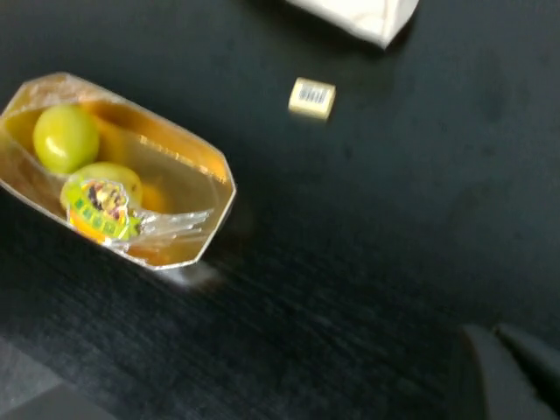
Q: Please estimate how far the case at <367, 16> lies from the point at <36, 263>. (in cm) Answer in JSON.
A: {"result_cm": 33.0}
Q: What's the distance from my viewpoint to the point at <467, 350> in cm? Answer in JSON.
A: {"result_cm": 10.6}
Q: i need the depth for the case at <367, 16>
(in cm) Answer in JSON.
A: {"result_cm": 42.9}
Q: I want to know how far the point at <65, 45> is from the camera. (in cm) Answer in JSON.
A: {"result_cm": 48.5}
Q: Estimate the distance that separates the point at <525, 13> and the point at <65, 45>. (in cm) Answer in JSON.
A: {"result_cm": 40.1}
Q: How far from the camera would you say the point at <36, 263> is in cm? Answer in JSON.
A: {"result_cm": 42.4}
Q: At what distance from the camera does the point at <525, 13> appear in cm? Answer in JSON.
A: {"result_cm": 44.6}
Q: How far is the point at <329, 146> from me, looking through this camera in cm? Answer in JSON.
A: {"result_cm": 42.7}
